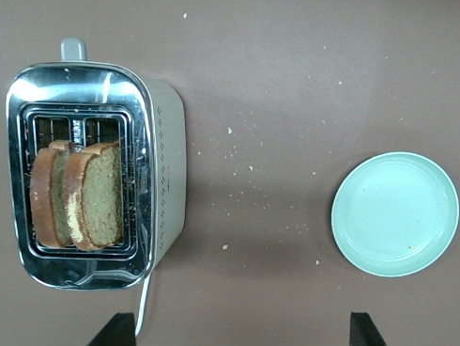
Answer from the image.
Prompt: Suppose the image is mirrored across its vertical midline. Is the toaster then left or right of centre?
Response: right

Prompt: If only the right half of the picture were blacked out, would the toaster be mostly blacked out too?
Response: no

